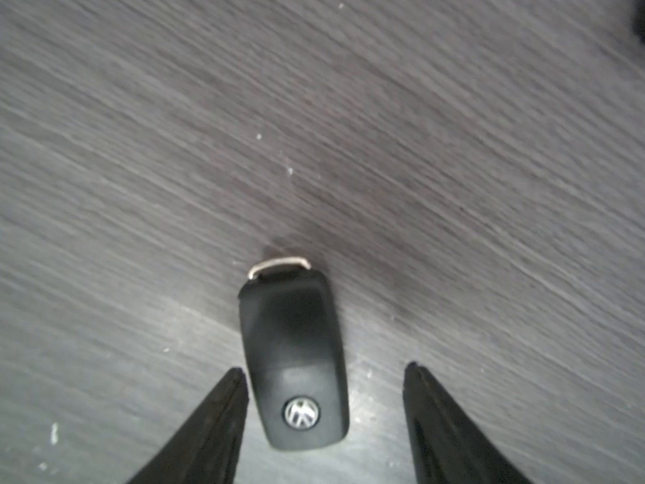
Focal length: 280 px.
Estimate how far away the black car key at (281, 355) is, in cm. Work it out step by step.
Physical size ≈ 3.2 cm
Edges: (247, 362), (342, 345)
Apparent size = √((342 - 247)² + (362 - 345)²) = 97 px
Depth = focal length × physical size / apparent size = 280 × 3.2 / 97 = 9.2 cm
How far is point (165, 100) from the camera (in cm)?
9.1
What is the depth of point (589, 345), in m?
0.114
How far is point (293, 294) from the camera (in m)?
0.089
